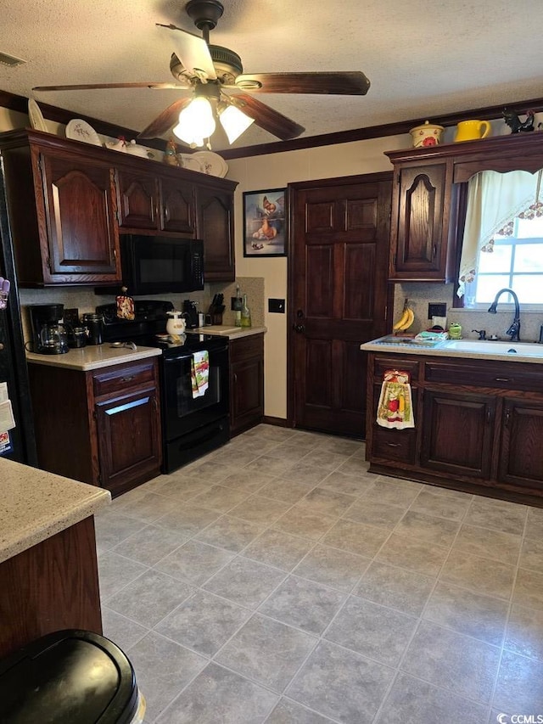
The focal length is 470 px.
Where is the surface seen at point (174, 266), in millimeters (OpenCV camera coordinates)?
(-735, -725, 3576)

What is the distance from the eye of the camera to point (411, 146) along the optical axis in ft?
11.3

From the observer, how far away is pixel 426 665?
171 cm

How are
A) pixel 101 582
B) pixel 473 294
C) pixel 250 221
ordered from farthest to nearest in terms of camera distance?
pixel 250 221 > pixel 473 294 > pixel 101 582

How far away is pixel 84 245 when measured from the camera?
115 inches

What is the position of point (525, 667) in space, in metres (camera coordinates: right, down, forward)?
(0.91, 1.09, 1.69)

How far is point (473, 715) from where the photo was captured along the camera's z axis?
4.95 ft

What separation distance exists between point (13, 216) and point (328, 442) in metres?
2.77

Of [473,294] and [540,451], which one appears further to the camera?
[473,294]

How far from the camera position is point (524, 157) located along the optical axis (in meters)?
2.82

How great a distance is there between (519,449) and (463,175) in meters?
1.74

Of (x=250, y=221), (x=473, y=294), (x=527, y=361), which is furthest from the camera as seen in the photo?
(x=250, y=221)

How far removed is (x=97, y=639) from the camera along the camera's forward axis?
923mm

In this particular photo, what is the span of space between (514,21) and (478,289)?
1.70m

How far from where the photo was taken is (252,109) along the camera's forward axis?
2.07 metres

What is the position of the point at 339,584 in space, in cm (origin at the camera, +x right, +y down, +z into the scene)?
(31, 101, 215)

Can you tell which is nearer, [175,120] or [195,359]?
[175,120]

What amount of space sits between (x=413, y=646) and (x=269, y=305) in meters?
2.96

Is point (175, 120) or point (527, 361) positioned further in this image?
point (527, 361)

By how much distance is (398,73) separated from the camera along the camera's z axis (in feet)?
8.52

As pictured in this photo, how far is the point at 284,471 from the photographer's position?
337 centimetres

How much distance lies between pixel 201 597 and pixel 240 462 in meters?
1.49

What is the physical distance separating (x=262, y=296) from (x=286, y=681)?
3.11m
